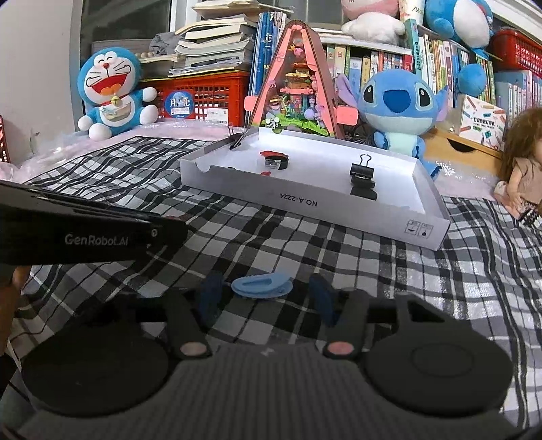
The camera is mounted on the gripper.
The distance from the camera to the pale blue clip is 0.159 metres.
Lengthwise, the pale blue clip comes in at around 0.040 metres.
